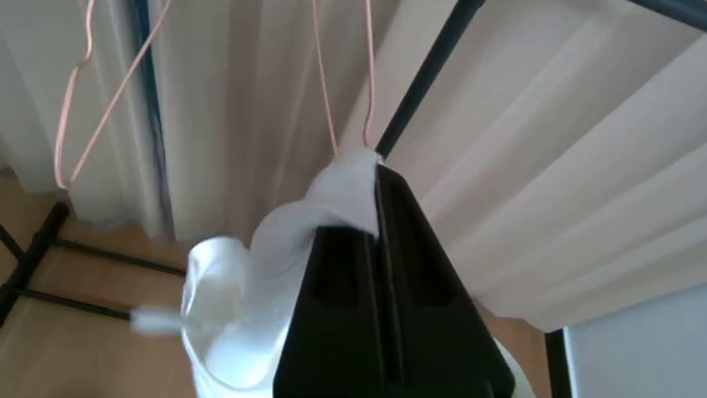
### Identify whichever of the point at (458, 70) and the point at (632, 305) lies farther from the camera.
the point at (632, 305)

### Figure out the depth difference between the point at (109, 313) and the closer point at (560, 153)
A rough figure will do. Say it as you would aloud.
fifteen inches

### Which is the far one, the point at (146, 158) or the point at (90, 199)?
the point at (90, 199)

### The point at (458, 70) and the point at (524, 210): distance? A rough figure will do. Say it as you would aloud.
sixteen inches

